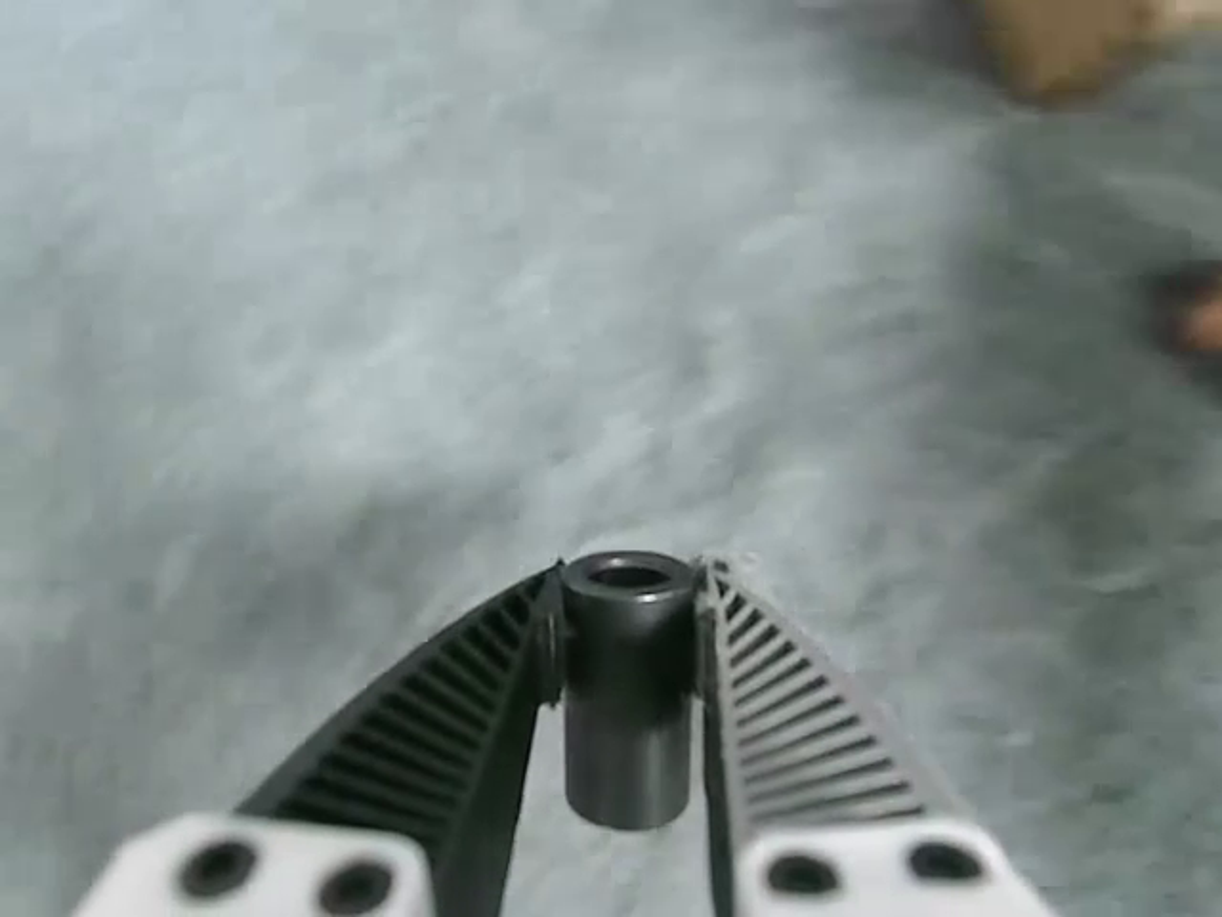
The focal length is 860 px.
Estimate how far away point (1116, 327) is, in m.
0.19
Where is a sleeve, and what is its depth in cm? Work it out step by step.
Pixel: (627, 711)
Edge pixels: (631, 553), (631, 830)
Span in the image = 830 − 553 = 277 px
Real span ≈ 4.2 cm
Distance from the camera = focal length × real span / span in the image = 860 × 4.2 / 277 = 13.0 cm
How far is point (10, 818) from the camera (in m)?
0.27
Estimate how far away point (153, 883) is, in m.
0.07
